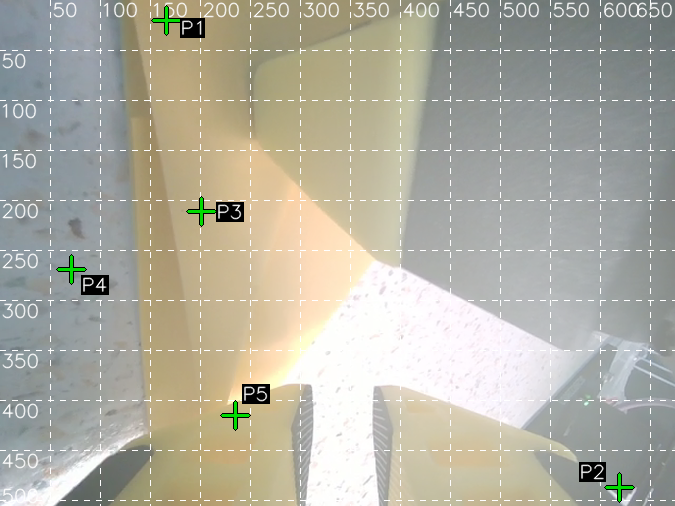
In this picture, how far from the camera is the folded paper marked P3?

3.1 in

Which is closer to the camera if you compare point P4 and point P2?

Point P4

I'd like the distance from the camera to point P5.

2.9 in

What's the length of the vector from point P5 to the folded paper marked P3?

1.5 in

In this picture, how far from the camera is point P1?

2.5 in

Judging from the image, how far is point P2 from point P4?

16.3 in

